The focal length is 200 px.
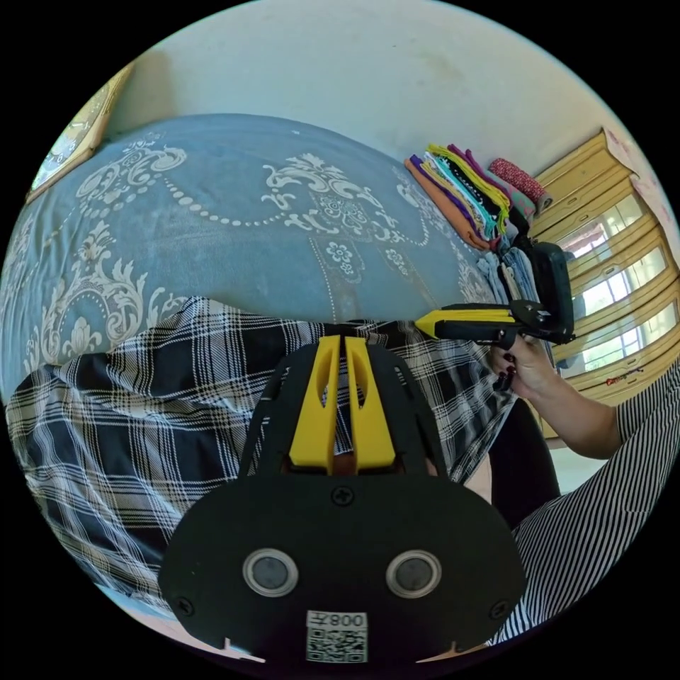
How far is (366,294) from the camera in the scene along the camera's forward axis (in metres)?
0.326

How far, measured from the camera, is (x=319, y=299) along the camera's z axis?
28.0 cm

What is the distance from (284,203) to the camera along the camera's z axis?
1.009 feet

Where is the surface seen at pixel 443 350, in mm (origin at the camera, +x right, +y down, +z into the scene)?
(192, 9, 355)

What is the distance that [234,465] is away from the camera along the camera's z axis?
162 mm

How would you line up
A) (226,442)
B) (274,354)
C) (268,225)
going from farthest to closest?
(268,225), (274,354), (226,442)

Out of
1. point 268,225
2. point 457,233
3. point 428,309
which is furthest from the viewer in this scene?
point 457,233

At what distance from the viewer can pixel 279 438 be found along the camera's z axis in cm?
6.7

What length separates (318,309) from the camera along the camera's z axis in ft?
0.901

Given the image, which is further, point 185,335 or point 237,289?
point 237,289

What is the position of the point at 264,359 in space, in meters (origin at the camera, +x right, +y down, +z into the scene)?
(-0.087, 0.015, 0.208)

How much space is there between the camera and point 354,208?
0.402m

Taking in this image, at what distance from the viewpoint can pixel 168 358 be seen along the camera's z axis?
0.492 feet

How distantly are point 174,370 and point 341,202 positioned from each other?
17.84 inches

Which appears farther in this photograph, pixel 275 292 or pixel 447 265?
pixel 447 265

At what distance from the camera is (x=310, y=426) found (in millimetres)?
72

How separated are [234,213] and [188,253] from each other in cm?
10.8

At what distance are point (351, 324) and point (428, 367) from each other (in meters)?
0.159

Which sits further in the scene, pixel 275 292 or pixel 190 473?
pixel 275 292

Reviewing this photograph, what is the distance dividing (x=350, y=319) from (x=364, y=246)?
7.00 inches

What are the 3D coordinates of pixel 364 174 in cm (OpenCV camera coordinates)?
(6.8, -55.9, 50.1)

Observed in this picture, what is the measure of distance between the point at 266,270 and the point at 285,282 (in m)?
0.032

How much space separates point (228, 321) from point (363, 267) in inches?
9.83
